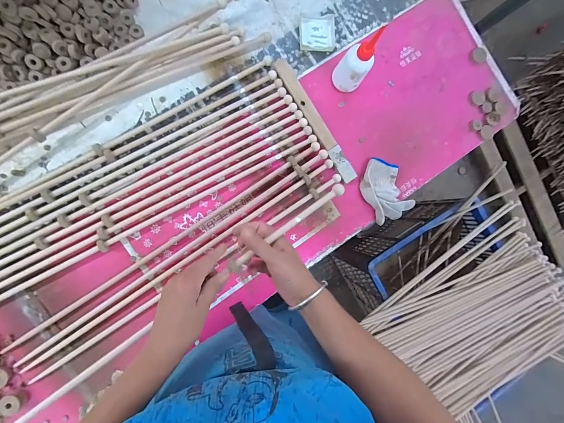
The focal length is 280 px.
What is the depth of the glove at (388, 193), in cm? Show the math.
Opposite edges: (369, 159), (399, 218)
Actual span ~ 14.5 cm
Span in the image = sqrt((399 - 369)**2 + (218 - 159)**2) = 66 px
Distance from the camera = focal length * actual span / span in the image = 280 * 14.5 / 66 = 61.5 cm
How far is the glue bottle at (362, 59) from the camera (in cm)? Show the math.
Opposite edges: (386, 24), (337, 89)
Actual span ~ 15.9 cm
Span in the image = sqrt((386 - 337)**2 + (89 - 24)**2) = 81 px
Distance from the camera = focal length * actual span / span in the image = 280 * 15.9 / 81 = 55.0 cm
